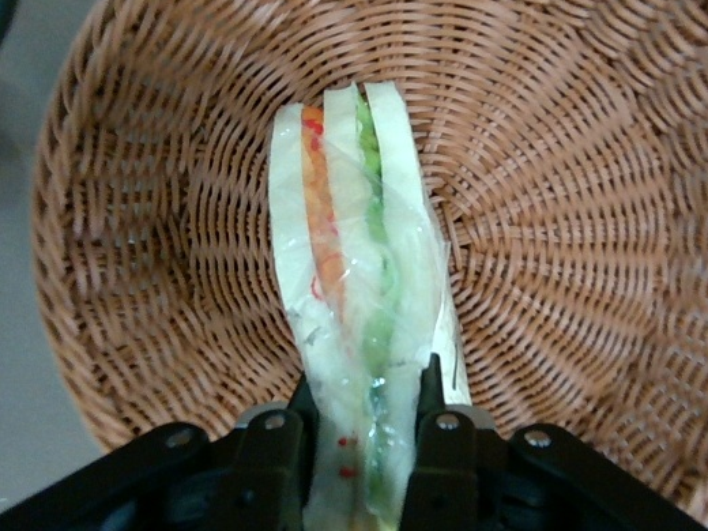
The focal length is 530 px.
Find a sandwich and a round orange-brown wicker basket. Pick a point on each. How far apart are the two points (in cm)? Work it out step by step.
Sandwich: pixel (356, 245), depth ≈ 15.0 cm
Round orange-brown wicker basket: pixel (631, 150), depth ≈ 21.9 cm
Offset across the image ≈ 11.2 cm
Depth offset = 21.9 − 15.0 = 6.9 cm
Total distance = √(offset across the image² + depth offset²) = √(11.2² + 6.9²) = 13.2 cm
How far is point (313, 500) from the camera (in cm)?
12.5
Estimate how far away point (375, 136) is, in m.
0.169
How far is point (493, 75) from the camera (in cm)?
21.9
